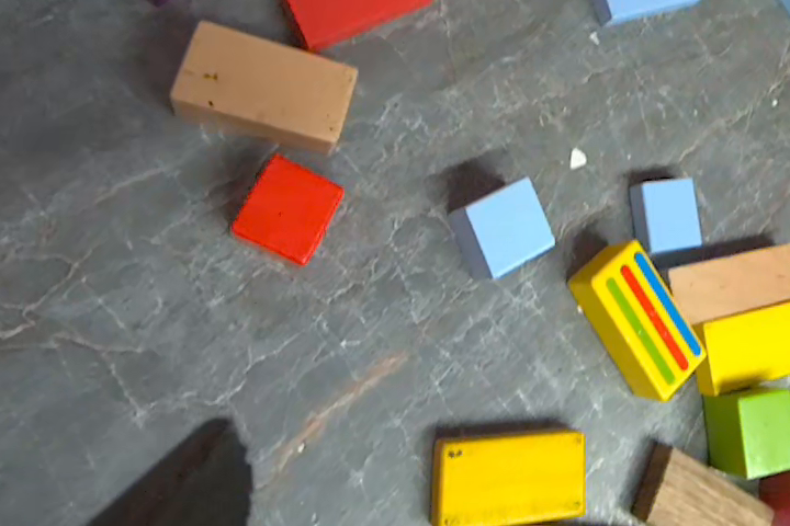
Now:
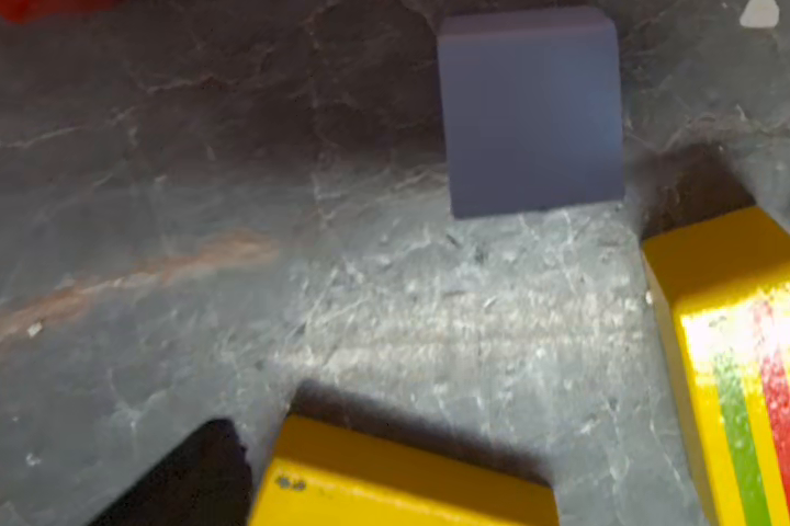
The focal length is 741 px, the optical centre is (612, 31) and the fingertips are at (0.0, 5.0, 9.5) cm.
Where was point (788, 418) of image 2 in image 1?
[655, 314]
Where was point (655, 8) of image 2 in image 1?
[534, 175]
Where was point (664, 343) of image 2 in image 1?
[594, 321]
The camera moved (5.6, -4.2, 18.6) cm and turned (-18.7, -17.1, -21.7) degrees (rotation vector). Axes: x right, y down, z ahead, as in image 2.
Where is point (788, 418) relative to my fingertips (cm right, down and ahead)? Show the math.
In image 1: (655, 314)
Lens distortion: small
Corrected for the turn = (655, 314) rotated by (18.7, 17.1, 21.7) degrees = (810, 107)
Disparity in y = 107 − 418 = -311 px
Pixels from centre = 107 − 31 = 76 px
Depth = (focal length × move down − pixels from centre × move ahead) ÷ disparity = (741 × (-4.2) − 76 × 18.6) ÷ (-311) = (-3112.2 − 1413.6) ÷ (-311) = -4525.8 ÷ (-311) = 14.6 cm
Right of the camera ≈ 3.5 cm
Down from the camera ≈ 7.1 cm
Offset = (right, down, depth) − fingertips = (3.5, 7.1, 14.6) − (0.0, 5.0, 9.5) = (3.5, 2.1, 5.1) cm
Would closing now pinch that exact spot? no
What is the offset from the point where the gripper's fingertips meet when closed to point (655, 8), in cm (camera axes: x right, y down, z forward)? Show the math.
In image 1: (534, 175)
Lens distortion: small
Corrected for the turn = (534, 175) rotated by (18.7, 17.1, 21.7) degrees = (752, -62)
Disparity in x = 752 − 655 = 97 px
Pixels from centre = 752 − 612 = 140 px
Depth = (focal length × move right − pixels from centre × move ahead) ÷ disparity = (741 × 5.6 − 140 × 18.6) ÷ 97 = (4149.6 − 2604) ÷ 97 = 1545.6 ÷ 97 = 15.9 cm
Right of the camera = (x − centre x) × depth ÷ focal length = (655 − 612) × 15.9 ÷ 741 = 0.9 cm
Down from the camera = (y − centre y) × depth ÷ focal length = (8 − 31) × 15.9 ÷ 741 = -0.5 cm
Offset = (right, down, depth) − fingertips = (0.9, -0.5, 15.9) − (0.0, 5.0, 9.5) = (0.9, -5.5, 6.4) cm
Would closing now pinch that exact spot? no
